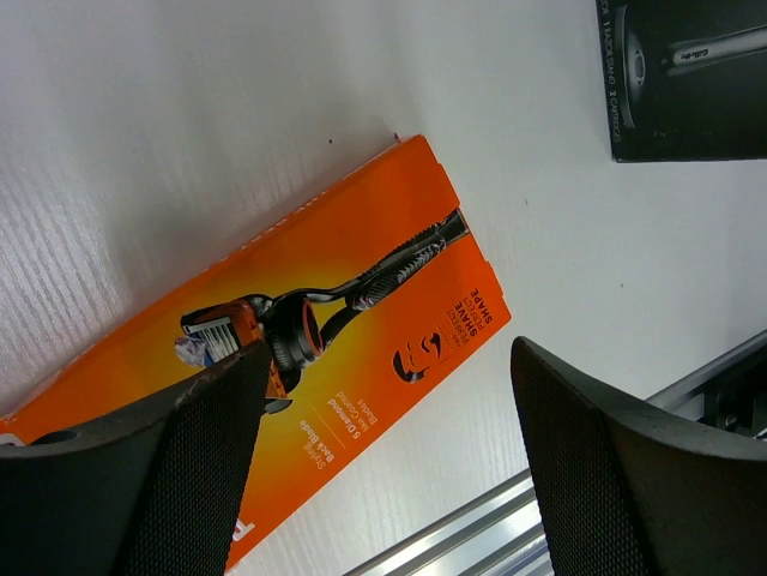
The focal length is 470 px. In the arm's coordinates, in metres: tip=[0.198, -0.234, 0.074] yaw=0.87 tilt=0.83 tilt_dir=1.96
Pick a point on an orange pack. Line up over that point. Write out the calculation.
Orange pack: pixel (372, 293)
Going straight down, the gripper lands at: (337, 320)
Offset right in the image ≈ 0.015 m
Offset up in the image ≈ 0.010 m
Image right, in the arm's axes = (cos(yaw), sin(yaw)) = (cos(0.87), sin(0.87)) = (0.645, 0.764)
Image up, in the arm's axes = (-sin(yaw), cos(yaw)) = (-0.764, 0.645)
Move = offset right · image right + offset up · image up = 0.015 · (0.645, 0.764) + 0.010 · (-0.764, 0.645) = (0.002, 0.018) m
Goal = tip + move = (0.198, -0.234) + (0.002, 0.018) = (0.200, -0.216) m
Length of the move = √(0.002² + 0.018²) = 0.018 m
Lined up to begin with (within 0.02 m)? 0.018 < 0.02, so yes
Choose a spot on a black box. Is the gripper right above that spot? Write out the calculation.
Black box: pixel (686, 60)
Going straight down, the gripper lands at: (337, 320)
Offset right in the image ≈ 0.159 m
Offset up in the image ≈ 0.111 m
Image right, in the arm's axes = (cos(yaw), sin(yaw)) = (cos(0.87), sin(0.87)) = (0.645, 0.764)
Image up, in the arm's axes = (-sin(yaw), cos(yaw)) = (-0.764, 0.645)
Move = offset right · image right + offset up · image up = 0.159 · (0.645, 0.764) + 0.111 · (-0.764, 0.645) = (0.018, 0.193) m
Goal = tip + move = (0.198, -0.234) + (0.018, 0.193) = (0.216, -0.041) m
Length of the move = √(0.018² + 0.193²) = 0.194 m
Lined up (within 0.02 m)? 0.194 ≥ 0.02, so no
